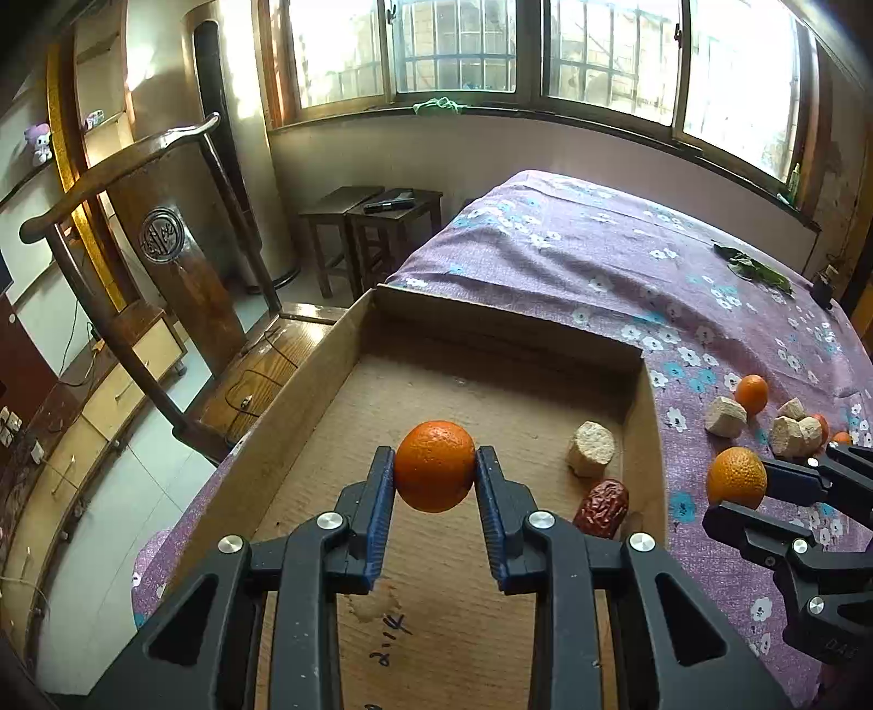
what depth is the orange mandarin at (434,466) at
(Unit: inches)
4.2
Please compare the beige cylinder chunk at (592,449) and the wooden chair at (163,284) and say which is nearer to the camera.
beige cylinder chunk
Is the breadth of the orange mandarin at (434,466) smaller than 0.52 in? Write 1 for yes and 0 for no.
0
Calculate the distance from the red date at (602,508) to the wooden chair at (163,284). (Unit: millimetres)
682
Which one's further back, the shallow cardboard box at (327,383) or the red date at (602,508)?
shallow cardboard box
